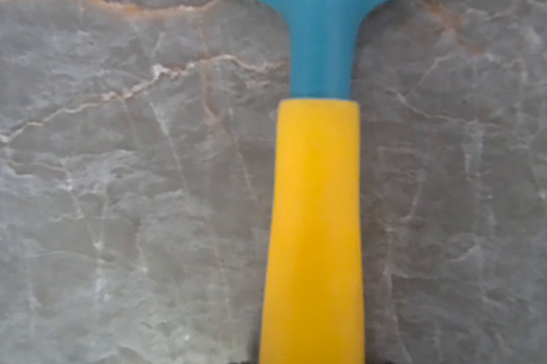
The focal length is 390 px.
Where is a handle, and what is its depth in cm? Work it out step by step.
Pixel: (313, 316)
Endpoints: (263, 311), (363, 312)
Apparent span = √((363 - 263)² + (312 - 311)²) = 100 px
True span ≈ 2.0 cm
Distance from the camera = focal length × true span / apparent span = 390 × 2.0 / 100 = 7.8 cm
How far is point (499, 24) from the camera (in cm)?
9.0
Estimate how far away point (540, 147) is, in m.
0.09
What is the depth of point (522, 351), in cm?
9.3
